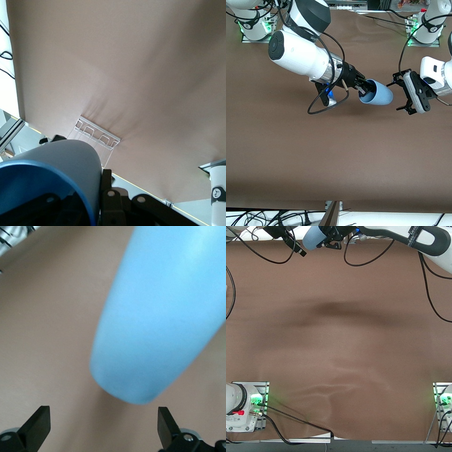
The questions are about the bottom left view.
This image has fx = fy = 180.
**Question:** Give me the fingertip distance to the cup at pixel x=171, y=311. Roughly is fine. Tell me briefly.
**Answer:** Distance from the claw tips to the cup at pixel x=171, y=311 is estimated at 0.11 meters.

